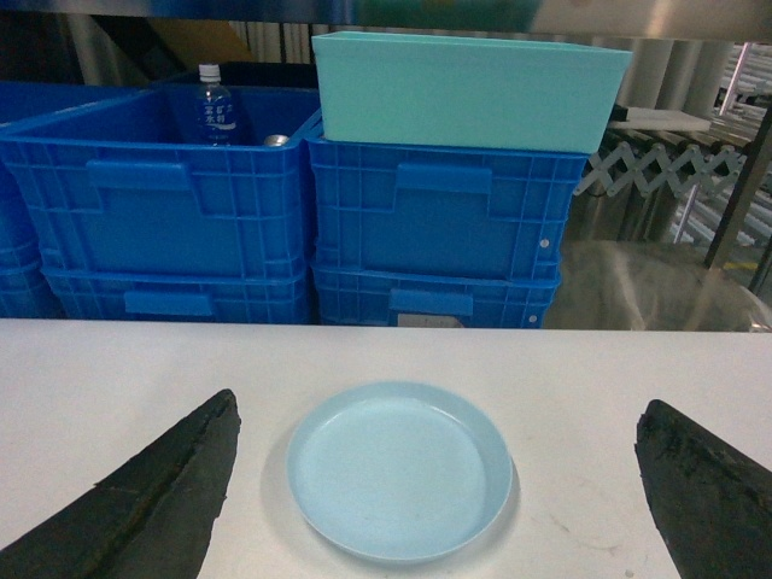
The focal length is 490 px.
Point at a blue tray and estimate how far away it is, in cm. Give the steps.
Pixel: (402, 469)
Edge pixels: (306, 518), (492, 424)
Size in the image = √((492 − 306)² + (518 − 424)²) = 208 px
Physical size ≈ 18.2 cm
Distance from the camera = focal length × physical size / size in the image = 490 × 18.2 / 208 = 42.9 cm
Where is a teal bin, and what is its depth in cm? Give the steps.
Pixel: (465, 86)
Edge pixels: (320, 85), (614, 100)
Size in the image = √((614 − 320)² + (100 − 85)²) = 294 px
Physical size ≈ 30.2 cm
Distance from the camera = focal length × physical size / size in the image = 490 × 30.2 / 294 = 50.3 cm
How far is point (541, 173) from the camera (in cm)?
53.7
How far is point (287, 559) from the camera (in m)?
0.337
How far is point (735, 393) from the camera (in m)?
0.517
